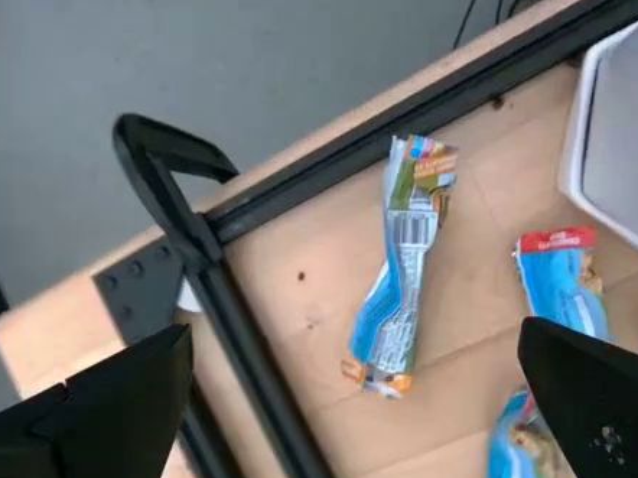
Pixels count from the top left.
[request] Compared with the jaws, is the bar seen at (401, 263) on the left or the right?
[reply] Right, that's it.
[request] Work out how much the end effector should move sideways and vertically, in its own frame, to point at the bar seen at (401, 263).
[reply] The gripper should go 3.5 centimeters to the right and 3.0 centimeters down.
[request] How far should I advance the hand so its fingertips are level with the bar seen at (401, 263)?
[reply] About 12.3 centimeters.
